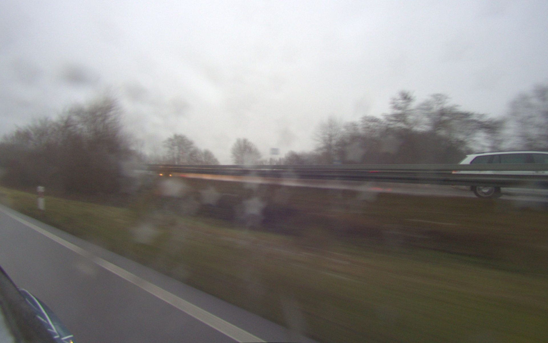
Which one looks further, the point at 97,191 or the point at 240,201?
the point at 97,191

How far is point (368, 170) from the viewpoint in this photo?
9.09 metres

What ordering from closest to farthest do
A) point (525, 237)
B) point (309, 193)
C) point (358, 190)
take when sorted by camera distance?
1. point (525, 237)
2. point (358, 190)
3. point (309, 193)

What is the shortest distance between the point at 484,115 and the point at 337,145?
2875cm

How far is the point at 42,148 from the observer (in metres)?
31.3

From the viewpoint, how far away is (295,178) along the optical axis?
426 inches

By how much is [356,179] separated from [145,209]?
367 inches

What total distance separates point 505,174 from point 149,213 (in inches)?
487

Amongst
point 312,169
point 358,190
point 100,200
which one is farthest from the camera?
point 100,200

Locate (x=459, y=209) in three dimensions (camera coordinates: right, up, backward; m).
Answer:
(4.41, -0.87, -6.59)

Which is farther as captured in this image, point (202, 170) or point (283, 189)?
point (202, 170)

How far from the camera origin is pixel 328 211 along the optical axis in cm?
837

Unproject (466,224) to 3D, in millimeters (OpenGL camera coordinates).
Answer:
(4131, -1106, -5976)

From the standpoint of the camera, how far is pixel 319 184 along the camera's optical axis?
32.5 feet

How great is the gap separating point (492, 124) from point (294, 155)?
33.4m

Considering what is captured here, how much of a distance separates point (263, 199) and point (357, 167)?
3.50 meters

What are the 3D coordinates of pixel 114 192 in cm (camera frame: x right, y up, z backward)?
(-1035, -144, -1897)

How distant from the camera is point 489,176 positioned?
6.92 meters

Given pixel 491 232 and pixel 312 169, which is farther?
pixel 312 169

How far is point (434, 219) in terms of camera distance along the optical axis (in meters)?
6.63

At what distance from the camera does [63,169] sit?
2574 cm

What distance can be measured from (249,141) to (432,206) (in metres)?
65.8

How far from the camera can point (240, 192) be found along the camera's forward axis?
11.8 metres
